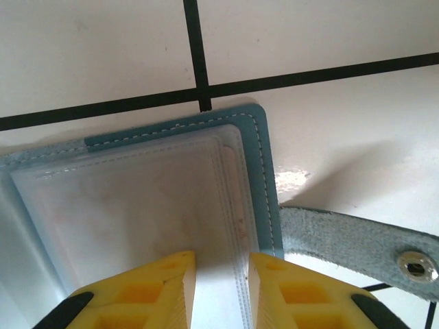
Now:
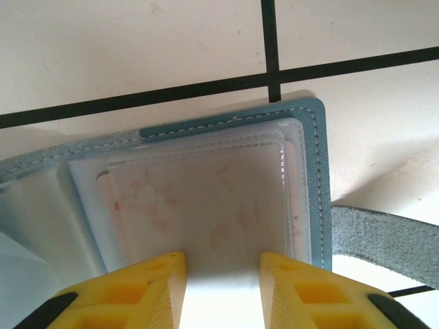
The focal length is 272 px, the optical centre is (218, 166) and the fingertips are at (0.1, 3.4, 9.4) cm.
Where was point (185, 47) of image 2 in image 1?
[113, 64]
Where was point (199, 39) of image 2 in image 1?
[126, 56]
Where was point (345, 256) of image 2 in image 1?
[297, 254]
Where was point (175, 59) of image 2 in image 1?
[104, 75]
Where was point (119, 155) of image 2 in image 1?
[64, 165]
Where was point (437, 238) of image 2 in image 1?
[375, 233]
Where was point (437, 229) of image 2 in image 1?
[374, 224]
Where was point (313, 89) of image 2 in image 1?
[252, 97]
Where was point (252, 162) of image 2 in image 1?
[192, 169]
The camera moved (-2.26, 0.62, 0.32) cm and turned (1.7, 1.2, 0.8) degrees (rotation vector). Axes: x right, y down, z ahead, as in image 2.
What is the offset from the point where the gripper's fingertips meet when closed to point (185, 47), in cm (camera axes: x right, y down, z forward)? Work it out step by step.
Same point in image 1: (113, 64)
Lens distortion: small
With the camera's turn undone = (113, 64) rotated by (-1.7, -1.2, -0.8) degrees = (106, 74)
Disparity in x = 106 - 185 = -79 px
Pixels from centre = 106 - 218 = -112 px
Depth = (focal length * move right - pixels from centre * move ahead) / disparity = (272 * (-2.26) - (-112) * 0.32) / (-79) = (-614.72 - (-35.84)) / (-79) = -578.88 / (-79) = 7.3 cm
Right of the camera = (x - centre x) * depth / focal length = (185 - 218) * 7.3 / 272 = -0.9 cm
Down from the camera = (y - centre y) * depth / focal length = (47 - 166) * 7.3 / 272 = -3.2 cm
From the fingertips = (right, down, depth) - fingertips = (-0.9, -3.2, 7.3) - (0.1, 3.4, 9.4) = (-1.0, -6.6, -2.1) cm
If I closed now, would that point be between the fingertips? no
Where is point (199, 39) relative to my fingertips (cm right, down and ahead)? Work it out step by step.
Same point in image 1: (126, 56)
Lens distortion: small
With the camera's turn undone = (126, 56) rotated by (-1.7, -1.2, -0.8) degrees = (119, 66)
Disparity in x = 119 - 199 = -80 px
Pixels from centre = 119 - 218 = -99 px
Depth = (focal length * move right - pixels from centre * move ahead) / disparity = (272 * (-2.26) - (-99) * 0.32) / (-80) = (-614.72 - (-31.68)) / (-80) = -583.04 / (-80) = 7.3 cm
Right of the camera = (x - centre x) * depth / focal length = (199 - 218) * 7.3 / 272 = -0.5 cm
Down from the camera = (y - centre y) * depth / focal length = (39 - 166) * 7.3 / 272 = -3.4 cm
From the fingertips = (right, down, depth) - fingertips = (-0.5, -3.4, 7.3) - (0.1, 3.4, 9.4) = (-0.6, -6.8, -2.1) cm
If I closed now, would that point be between the fingertips? no
